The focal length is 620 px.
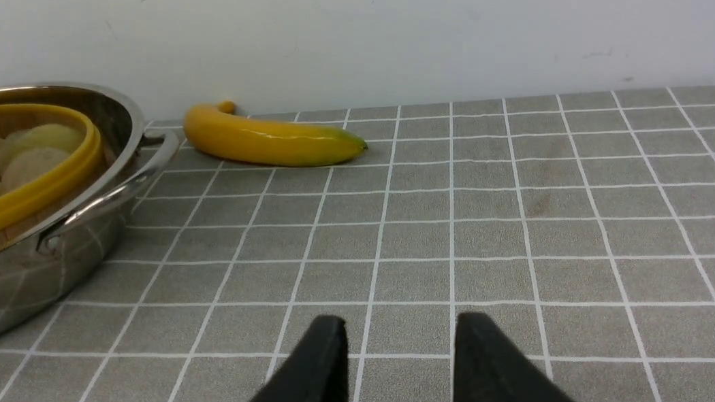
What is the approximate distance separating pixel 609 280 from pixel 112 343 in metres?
0.27

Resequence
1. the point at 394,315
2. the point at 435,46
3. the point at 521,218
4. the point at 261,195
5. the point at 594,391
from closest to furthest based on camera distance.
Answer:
the point at 594,391 < the point at 394,315 < the point at 521,218 < the point at 261,195 < the point at 435,46

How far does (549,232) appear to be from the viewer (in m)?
0.37

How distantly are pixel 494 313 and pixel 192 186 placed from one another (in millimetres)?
250

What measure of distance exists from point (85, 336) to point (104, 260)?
0.07 metres

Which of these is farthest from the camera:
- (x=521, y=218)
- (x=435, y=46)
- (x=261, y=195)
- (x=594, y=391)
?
(x=435, y=46)

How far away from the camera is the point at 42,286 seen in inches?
13.19

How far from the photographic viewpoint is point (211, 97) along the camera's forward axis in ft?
1.81

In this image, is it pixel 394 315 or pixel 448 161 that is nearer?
pixel 394 315

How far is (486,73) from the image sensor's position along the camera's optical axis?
1.688 ft

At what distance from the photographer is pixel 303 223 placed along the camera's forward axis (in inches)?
16.03

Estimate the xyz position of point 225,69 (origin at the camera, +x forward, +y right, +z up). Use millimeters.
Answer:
(532, -114, 113)

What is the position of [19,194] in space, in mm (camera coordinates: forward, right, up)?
(311, -168, 3)

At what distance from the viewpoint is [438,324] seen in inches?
12.60

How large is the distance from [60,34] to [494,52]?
36.4 centimetres

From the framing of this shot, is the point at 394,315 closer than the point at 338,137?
Yes

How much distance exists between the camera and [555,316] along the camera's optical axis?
31.3 centimetres

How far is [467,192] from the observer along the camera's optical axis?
1.357 ft

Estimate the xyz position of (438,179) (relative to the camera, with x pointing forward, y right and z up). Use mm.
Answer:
(430, 56, 15)

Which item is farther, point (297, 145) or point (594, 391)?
point (297, 145)

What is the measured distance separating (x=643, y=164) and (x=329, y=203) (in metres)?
0.21

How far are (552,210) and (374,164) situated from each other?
135mm

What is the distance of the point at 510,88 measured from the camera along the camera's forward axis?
52.1 cm
